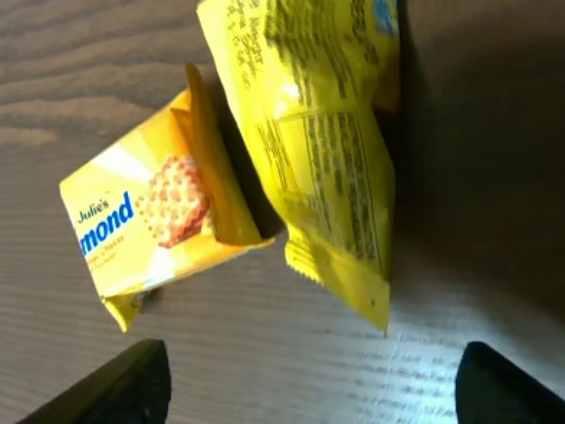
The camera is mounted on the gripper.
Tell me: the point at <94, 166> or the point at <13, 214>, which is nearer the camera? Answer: the point at <94, 166>
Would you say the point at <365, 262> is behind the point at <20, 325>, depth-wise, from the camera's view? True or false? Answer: false
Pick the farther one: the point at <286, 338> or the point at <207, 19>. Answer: the point at <286, 338>
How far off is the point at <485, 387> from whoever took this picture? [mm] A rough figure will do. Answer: 80 mm
